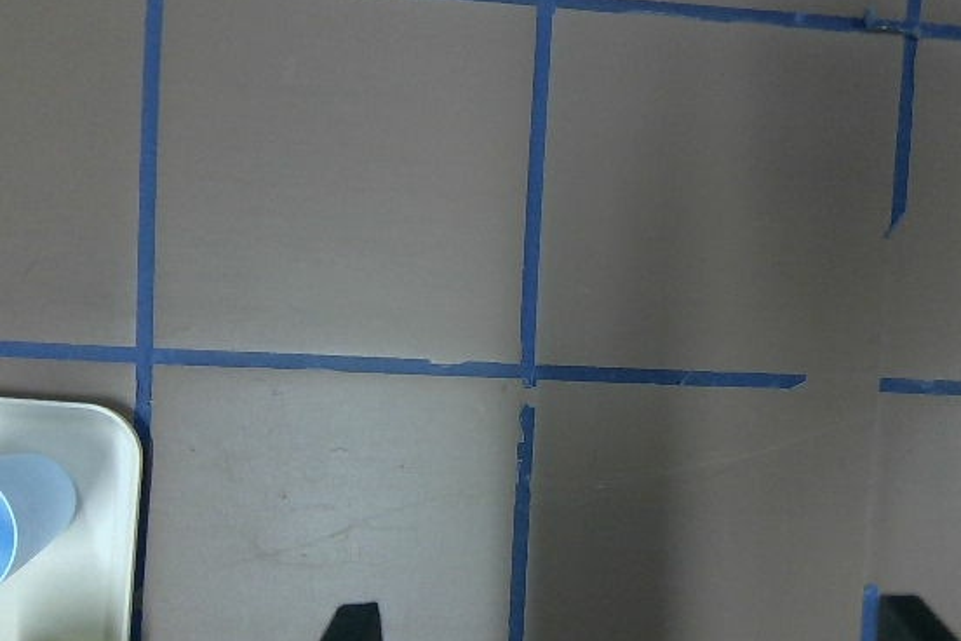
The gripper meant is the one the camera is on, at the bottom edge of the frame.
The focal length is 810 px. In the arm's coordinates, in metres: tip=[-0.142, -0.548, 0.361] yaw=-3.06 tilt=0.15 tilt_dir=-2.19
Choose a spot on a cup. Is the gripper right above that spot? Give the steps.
Cup: at (37, 488)
Where the gripper would land: (531, 417)
Offset right in the picture ≈ -0.286 m
Offset up in the picture ≈ -0.028 m
Picture right, in the arm's axes = (cos(yaw), sin(yaw)) = (cos(-3.06), sin(-3.06)) = (-0.997, -0.082)
Picture up, in the arm's axes = (-sin(yaw), cos(yaw)) = (0.082, -0.997)
Move = offset right * picture right + offset up * picture up = -0.286 * (-0.997, -0.082) + (-0.028) * (0.082, -0.997) = (0.283, 0.051) m
Goal = tip + move = (-0.142, -0.548) + (0.283, 0.051) = (0.141, -0.497) m
Length of the move = sqrt(0.283^2 + 0.051^2) = 0.288 m
Lined up (within 0.02 m)? 0.288 >= 0.02, so no
